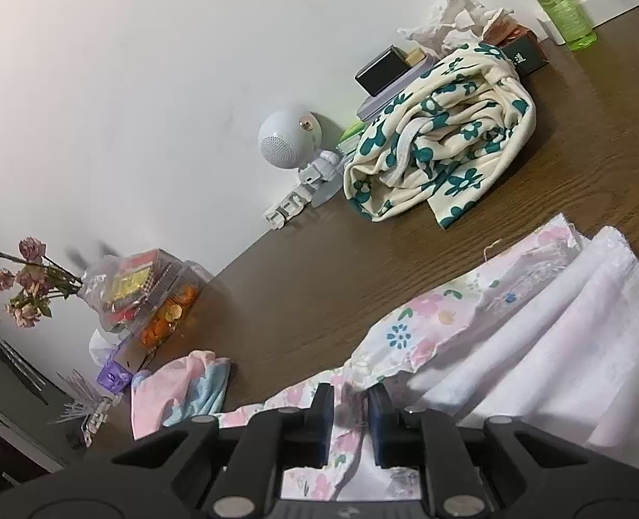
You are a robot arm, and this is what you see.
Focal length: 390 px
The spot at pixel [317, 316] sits 0.290 m from the camera.
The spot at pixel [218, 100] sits 0.548 m from the camera.
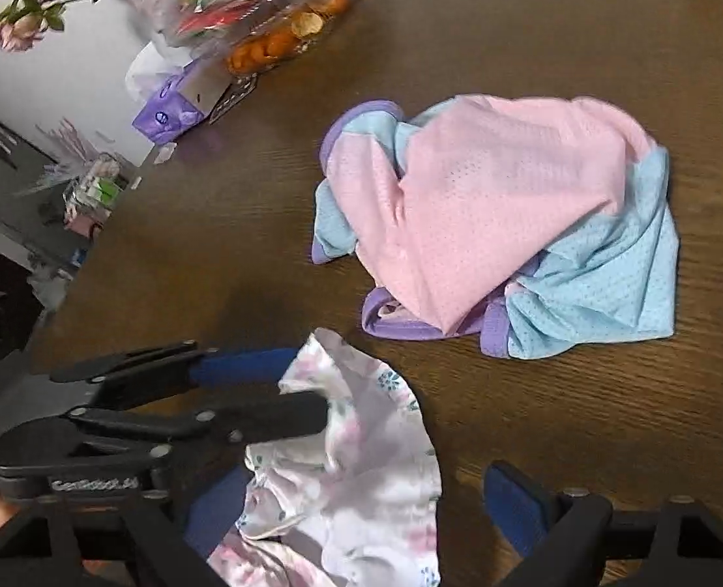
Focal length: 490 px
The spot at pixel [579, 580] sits 0.058 m from the camera.
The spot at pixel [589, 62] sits 0.252 m from the camera.
